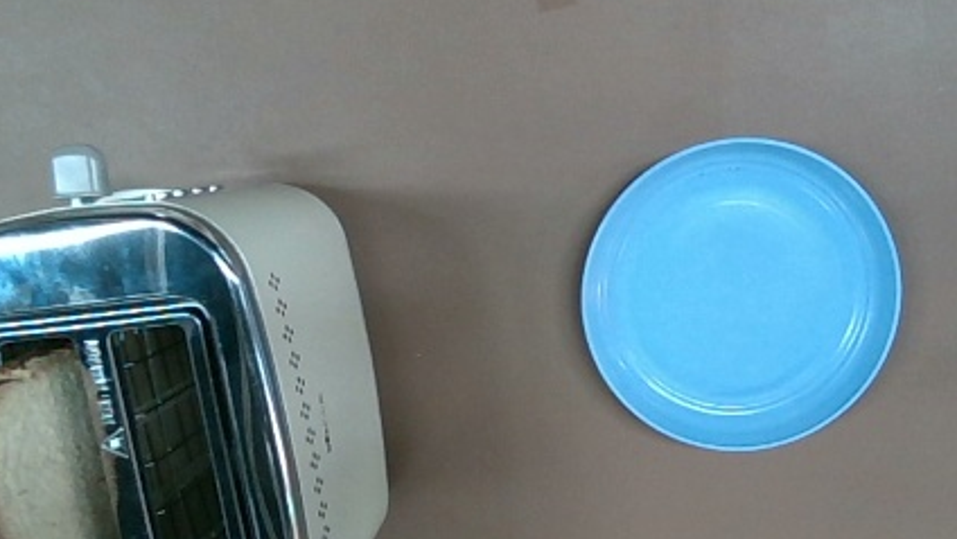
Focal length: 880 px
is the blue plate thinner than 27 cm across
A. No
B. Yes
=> B
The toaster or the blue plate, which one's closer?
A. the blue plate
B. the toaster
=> B
